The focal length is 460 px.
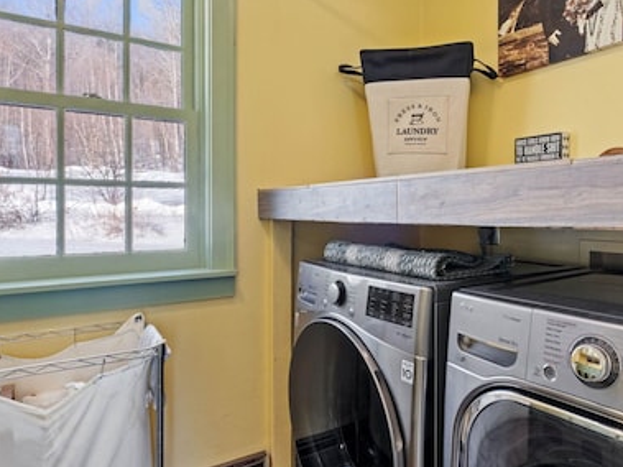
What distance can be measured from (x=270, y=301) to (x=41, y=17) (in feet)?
3.84

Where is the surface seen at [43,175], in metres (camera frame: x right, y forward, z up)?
(-0.80, 1.49, 0.18)

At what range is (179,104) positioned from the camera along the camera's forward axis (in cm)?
167

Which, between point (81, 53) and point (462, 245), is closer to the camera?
point (81, 53)

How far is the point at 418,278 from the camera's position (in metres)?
1.11

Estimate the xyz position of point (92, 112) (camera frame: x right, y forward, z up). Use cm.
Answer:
(-69, 154, 39)

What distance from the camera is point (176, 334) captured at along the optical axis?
63.8 inches

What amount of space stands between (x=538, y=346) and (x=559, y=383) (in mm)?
66

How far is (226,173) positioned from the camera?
166 cm

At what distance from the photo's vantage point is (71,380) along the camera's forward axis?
4.59 feet

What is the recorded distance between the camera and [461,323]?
898 millimetres

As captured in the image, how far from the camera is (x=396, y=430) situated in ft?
3.37

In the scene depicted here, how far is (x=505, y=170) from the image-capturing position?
2.67 ft

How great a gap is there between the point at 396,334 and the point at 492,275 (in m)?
0.33

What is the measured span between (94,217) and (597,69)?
1.69 metres

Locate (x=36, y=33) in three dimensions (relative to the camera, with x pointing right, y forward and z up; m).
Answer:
(-0.82, 1.47, 0.61)

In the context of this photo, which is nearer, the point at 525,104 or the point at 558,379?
the point at 558,379

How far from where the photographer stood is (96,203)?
156 cm

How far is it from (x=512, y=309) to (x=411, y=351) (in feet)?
0.88

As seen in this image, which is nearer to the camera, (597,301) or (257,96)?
(597,301)

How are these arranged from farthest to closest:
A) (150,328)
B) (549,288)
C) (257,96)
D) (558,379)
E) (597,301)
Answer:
(257,96) > (150,328) > (549,288) > (597,301) > (558,379)

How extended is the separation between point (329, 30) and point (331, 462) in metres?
1.58

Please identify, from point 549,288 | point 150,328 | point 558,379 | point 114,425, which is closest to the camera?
point 558,379
